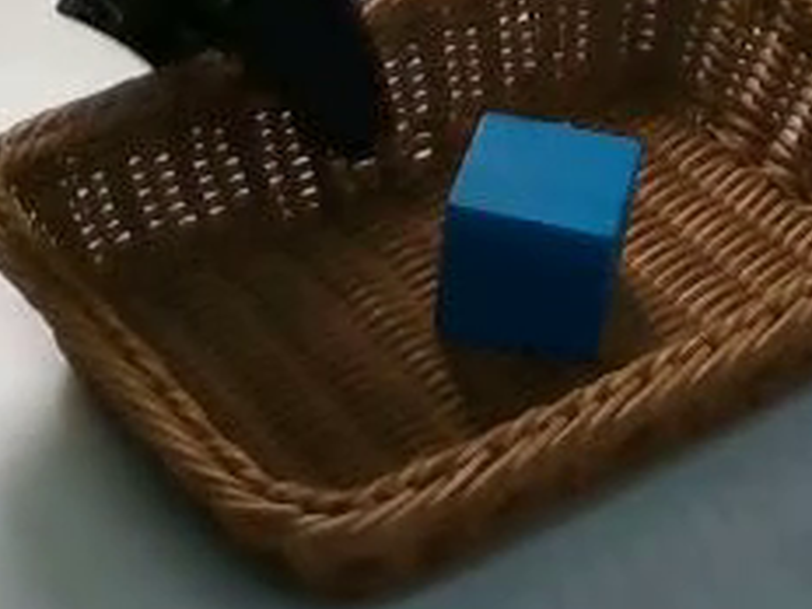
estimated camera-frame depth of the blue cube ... 62.7 centimetres.
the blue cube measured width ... 5.1 centimetres.
